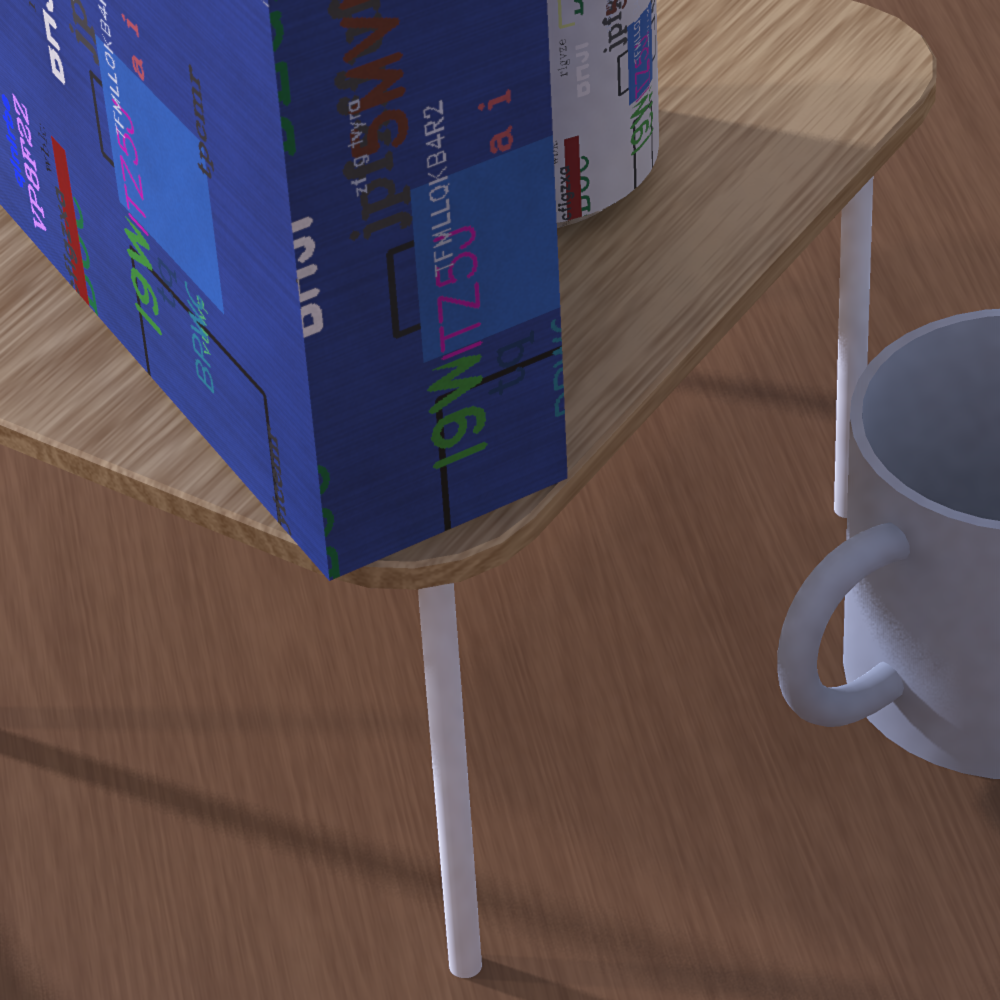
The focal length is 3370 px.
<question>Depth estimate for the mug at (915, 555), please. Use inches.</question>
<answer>33 inches</answer>
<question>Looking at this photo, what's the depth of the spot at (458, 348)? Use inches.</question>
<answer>27 inches</answer>
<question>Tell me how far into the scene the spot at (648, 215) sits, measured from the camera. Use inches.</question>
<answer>32 inches</answer>
